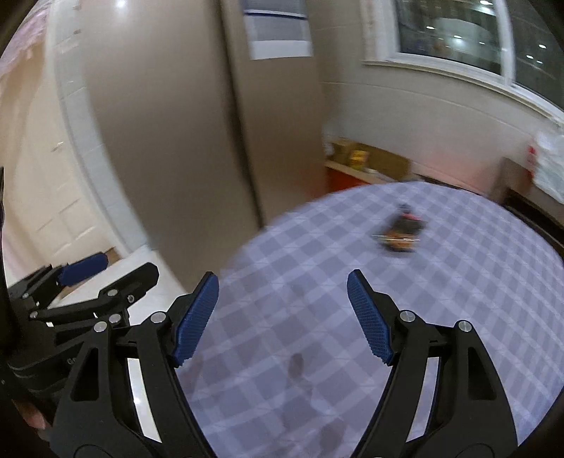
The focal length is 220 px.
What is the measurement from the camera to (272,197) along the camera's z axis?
0.944 meters

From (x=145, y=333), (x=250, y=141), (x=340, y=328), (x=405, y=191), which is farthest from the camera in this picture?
(x=250, y=141)

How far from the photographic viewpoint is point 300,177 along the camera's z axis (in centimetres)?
102.3

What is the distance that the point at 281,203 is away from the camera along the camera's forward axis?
1001 millimetres

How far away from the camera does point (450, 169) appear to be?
87.0 cm

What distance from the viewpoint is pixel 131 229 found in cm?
125.6

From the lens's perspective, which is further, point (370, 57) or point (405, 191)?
point (370, 57)

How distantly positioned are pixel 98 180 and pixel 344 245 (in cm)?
144.1

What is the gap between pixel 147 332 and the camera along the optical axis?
0.206ft

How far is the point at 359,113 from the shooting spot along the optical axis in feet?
3.823

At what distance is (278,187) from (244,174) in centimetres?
19.2

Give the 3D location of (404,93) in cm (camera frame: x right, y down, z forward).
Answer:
(63.3, -64.3, 87.1)

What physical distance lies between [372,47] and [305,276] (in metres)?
1.246

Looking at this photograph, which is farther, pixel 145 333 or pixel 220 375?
pixel 220 375

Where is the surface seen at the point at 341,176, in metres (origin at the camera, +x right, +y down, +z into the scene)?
(0.342, -0.238, 1.223)

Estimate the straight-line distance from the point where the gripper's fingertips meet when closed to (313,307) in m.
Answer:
0.079

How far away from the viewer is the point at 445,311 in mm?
153

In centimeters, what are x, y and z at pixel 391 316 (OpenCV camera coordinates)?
(4.5, 4.1, 7.6)

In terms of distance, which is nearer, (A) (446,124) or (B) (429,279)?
(B) (429,279)

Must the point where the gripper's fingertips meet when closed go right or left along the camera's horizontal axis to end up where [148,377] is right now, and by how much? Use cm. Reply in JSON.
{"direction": "left", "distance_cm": 4.2}

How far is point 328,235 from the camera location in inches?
10.15

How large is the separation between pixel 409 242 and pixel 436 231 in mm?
69

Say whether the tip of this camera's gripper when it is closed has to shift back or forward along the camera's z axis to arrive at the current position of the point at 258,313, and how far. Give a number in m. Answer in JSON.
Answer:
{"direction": "forward", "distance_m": 0.059}

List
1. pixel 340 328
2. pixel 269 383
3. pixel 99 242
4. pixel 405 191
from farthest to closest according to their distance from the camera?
pixel 99 242 > pixel 405 191 > pixel 340 328 > pixel 269 383

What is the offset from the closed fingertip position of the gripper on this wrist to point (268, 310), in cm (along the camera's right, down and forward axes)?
(-1.5, 5.1, 6.1)

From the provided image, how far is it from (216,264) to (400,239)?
0.823 m

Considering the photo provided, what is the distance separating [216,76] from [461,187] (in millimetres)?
1211
